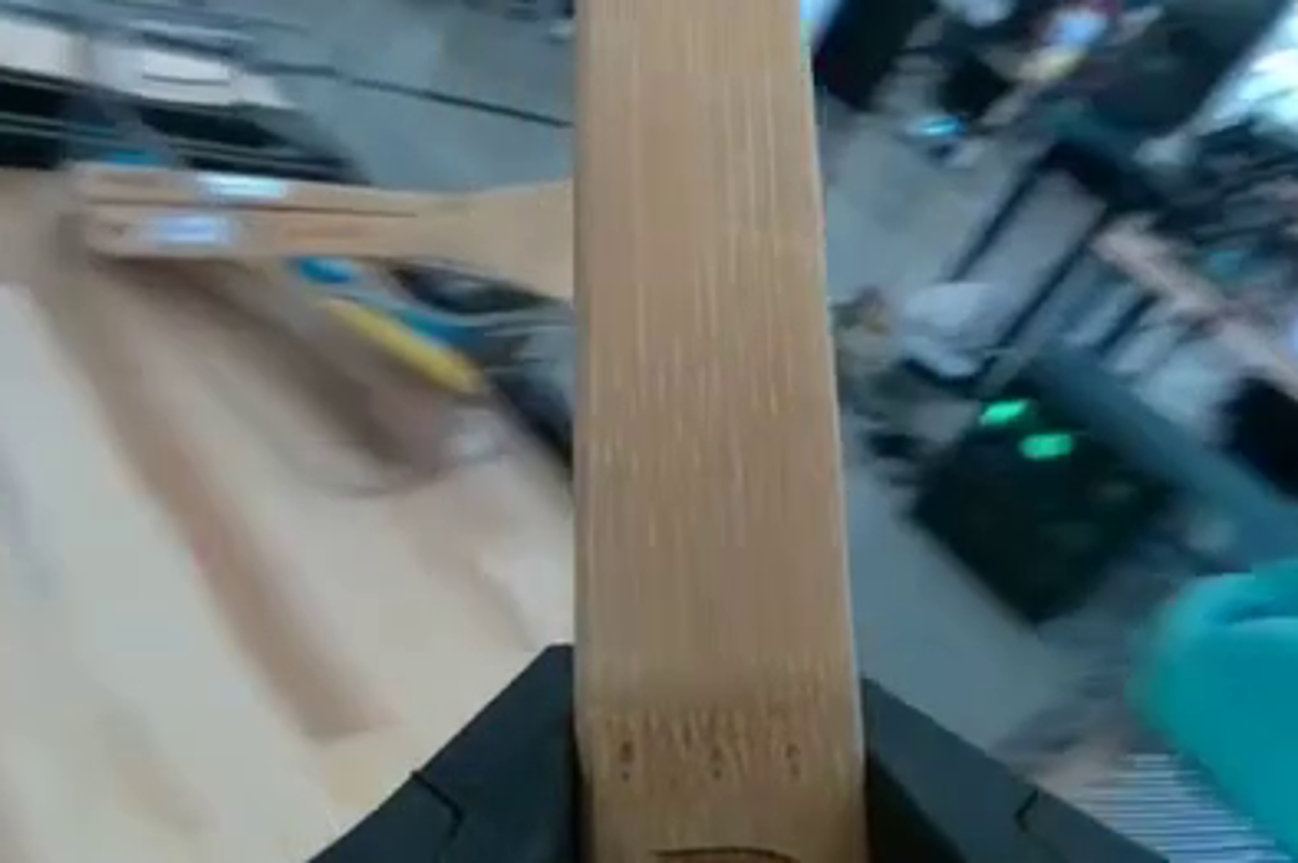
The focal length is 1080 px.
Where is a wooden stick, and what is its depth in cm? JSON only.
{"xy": [716, 699], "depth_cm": 8.1}
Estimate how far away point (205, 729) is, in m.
0.35
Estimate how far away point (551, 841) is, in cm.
6.9
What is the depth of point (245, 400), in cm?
50.0
